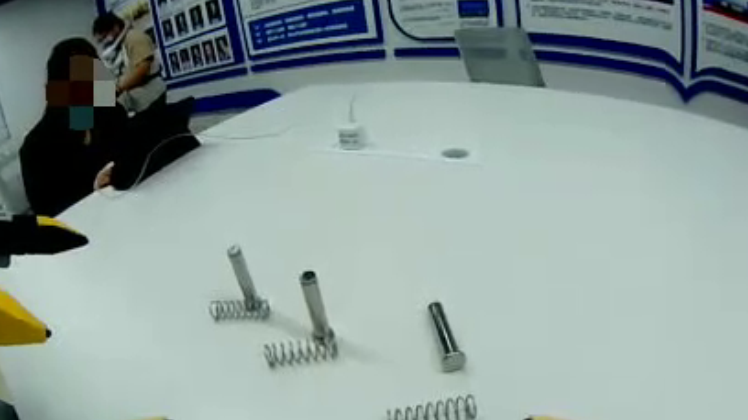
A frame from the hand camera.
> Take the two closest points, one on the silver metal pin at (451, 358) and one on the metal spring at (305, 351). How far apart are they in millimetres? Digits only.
68
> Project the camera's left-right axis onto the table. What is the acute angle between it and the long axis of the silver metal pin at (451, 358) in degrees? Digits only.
79
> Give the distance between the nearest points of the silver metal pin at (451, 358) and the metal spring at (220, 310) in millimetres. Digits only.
128
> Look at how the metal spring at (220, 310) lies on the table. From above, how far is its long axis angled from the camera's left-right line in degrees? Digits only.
0
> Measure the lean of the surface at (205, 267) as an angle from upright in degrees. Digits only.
90
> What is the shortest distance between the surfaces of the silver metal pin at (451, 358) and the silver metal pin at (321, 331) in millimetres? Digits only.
70
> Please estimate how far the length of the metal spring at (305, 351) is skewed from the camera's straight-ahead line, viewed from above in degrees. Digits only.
86
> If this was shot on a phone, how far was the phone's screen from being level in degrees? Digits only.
62
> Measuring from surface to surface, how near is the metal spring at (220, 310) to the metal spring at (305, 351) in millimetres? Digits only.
40
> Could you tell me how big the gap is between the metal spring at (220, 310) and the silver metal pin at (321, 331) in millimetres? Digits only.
52
